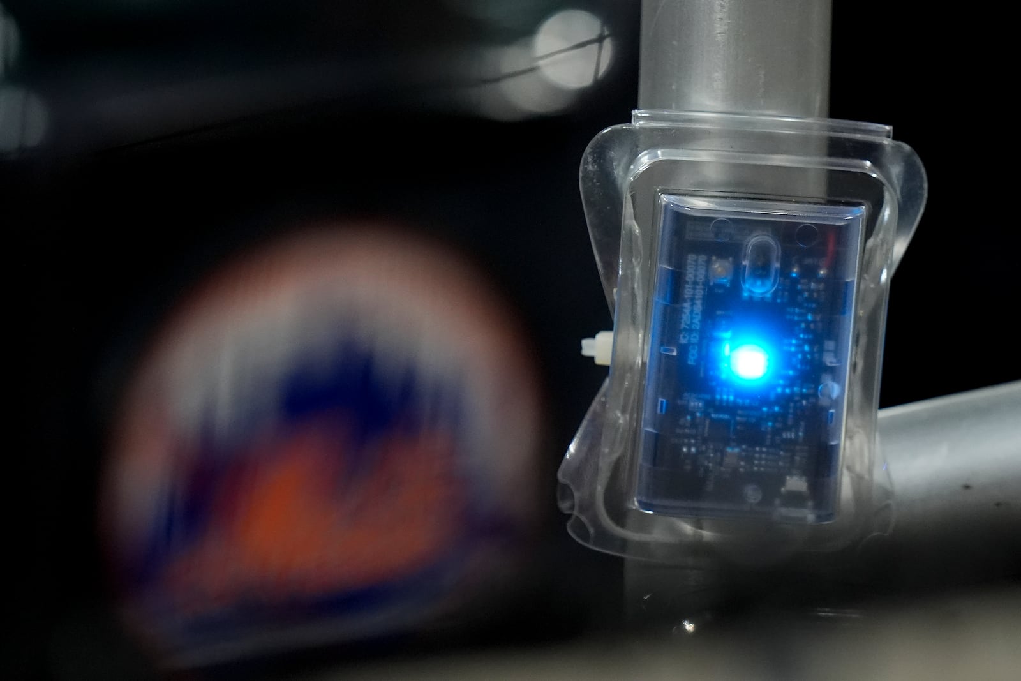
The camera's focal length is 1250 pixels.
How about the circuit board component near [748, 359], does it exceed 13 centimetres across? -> No
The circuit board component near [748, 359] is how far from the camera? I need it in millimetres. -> 327
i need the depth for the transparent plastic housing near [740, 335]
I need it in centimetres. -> 32.7
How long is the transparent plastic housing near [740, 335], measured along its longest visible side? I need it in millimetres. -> 116
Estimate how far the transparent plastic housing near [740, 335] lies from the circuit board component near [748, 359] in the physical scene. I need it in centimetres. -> 0.7
